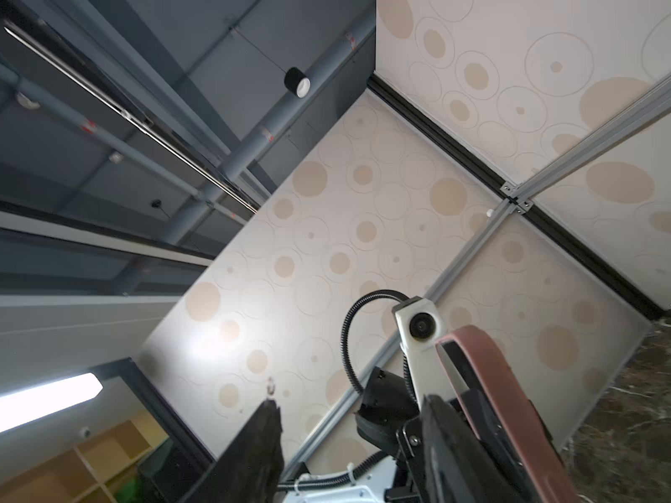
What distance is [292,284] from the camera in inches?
31.48

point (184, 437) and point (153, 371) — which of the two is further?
point (153, 371)

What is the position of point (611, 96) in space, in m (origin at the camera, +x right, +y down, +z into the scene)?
(0.431, -0.227, 0.410)

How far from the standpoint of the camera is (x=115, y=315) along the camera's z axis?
2.496m

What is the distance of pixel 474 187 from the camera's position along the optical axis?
2.542 feet

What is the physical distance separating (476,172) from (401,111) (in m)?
0.273

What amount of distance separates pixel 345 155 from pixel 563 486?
32.51 inches

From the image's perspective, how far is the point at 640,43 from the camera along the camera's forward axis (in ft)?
1.127

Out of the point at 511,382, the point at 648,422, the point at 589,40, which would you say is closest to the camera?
the point at 511,382

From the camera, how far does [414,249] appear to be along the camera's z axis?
771mm

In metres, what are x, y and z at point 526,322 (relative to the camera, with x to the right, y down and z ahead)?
(0.500, 0.175, 0.707)

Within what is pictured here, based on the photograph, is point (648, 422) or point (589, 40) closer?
point (589, 40)

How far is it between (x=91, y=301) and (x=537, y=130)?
2.829 meters

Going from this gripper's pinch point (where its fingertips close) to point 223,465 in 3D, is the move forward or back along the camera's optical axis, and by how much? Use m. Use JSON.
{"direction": "back", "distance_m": 0.028}

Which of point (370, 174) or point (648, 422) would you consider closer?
point (648, 422)

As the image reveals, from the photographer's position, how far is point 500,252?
0.740 m

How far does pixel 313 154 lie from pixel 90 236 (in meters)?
1.680

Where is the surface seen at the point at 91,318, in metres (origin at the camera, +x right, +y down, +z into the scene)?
(-1.885, 0.486, 2.319)

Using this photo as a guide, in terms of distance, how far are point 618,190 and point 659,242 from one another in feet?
0.452

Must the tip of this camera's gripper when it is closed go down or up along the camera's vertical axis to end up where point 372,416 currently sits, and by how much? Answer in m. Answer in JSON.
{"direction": "down", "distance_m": 0.106}

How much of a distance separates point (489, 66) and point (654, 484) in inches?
29.08

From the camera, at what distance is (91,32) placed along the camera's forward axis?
5.503 feet

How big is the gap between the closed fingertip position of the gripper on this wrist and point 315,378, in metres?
0.714

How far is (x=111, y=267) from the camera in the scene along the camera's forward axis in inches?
102.72

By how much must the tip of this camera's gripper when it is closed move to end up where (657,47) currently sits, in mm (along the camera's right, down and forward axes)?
(409, -295, 239)

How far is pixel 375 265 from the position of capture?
77.8 cm

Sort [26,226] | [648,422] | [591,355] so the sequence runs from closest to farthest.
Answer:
[648,422] → [591,355] → [26,226]
